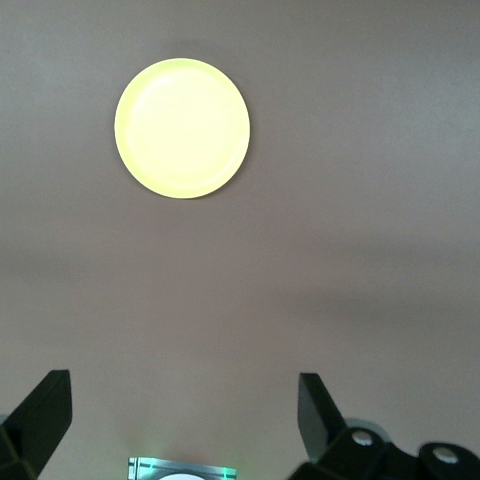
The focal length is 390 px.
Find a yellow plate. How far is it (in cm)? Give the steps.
Location: (182, 122)
Edge pixels: (133, 79), (230, 176)
Span in pixels = √((230 - 133)² + (176 - 79)²) = 137 px
True span ≈ 18.4 cm
Depth = focal length · true span / span in pixels = 390 · 18.4 / 137 = 52.4 cm
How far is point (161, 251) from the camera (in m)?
0.593
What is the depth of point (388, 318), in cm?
60.2
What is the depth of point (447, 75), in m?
0.513
